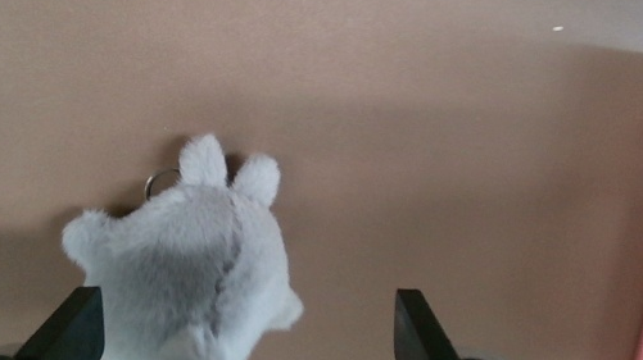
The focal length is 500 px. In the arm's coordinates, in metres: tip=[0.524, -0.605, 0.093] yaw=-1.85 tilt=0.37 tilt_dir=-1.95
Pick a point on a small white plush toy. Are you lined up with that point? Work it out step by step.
Small white plush toy: pixel (193, 285)
Where the gripper would land: (219, 274)
Gap right in the image ≈ -0.011 m
Gap up in the image ≈ -0.003 m
Image right, in the arm's axes = (cos(yaw), sin(yaw)) = (cos(-1.85), sin(-1.85)) = (-0.276, -0.961)
Image up, in the arm's axes = (-sin(yaw), cos(yaw)) = (0.961, -0.276)
Move = gap right × image right + gap up × image up = -0.011 × (-0.276, -0.961) + (-0.003) × (0.961, -0.276) = (0.000, 0.011) m
Goal = tip + move = (0.524, -0.605) + (0.000, 0.011) = (0.524, -0.594) m
Distance to move = √(0.000² + 0.011²) = 0.011 m
Lined up (within 0.02 m)? 0.011 < 0.02, so yes
